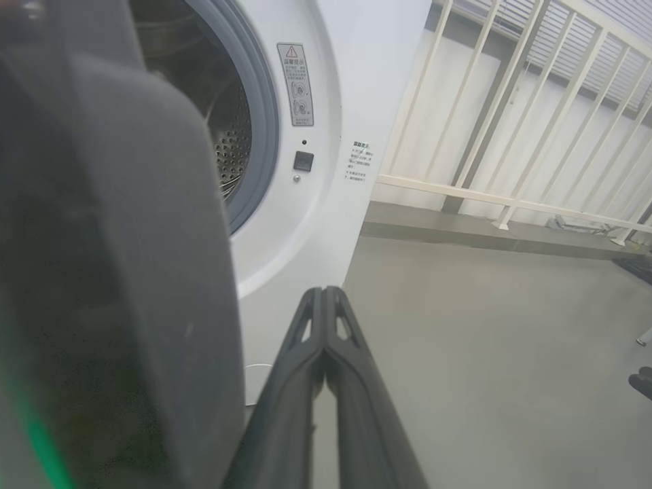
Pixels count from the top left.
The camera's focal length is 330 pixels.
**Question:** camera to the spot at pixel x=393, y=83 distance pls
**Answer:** 0.338 m

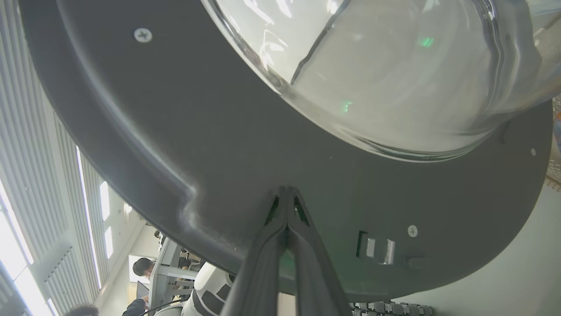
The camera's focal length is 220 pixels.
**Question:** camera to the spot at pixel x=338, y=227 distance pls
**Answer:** 0.102 m

